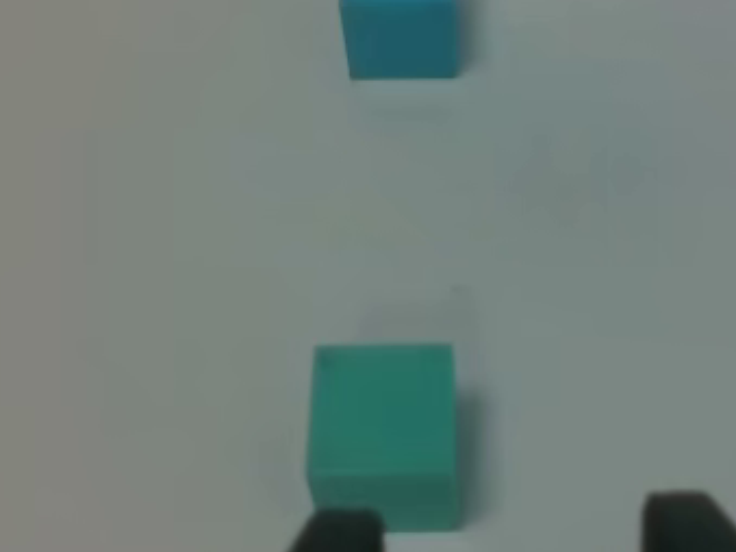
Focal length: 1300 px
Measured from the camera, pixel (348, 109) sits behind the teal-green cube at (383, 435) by twelve centimetres.
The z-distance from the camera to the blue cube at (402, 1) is forty-five centimetres.
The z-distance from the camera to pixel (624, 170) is forty-five centimetres.
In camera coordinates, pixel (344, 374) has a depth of thirty-seven centimetres.
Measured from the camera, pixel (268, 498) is thirty-nine centimetres away.
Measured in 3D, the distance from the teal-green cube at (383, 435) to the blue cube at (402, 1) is seventeen centimetres.
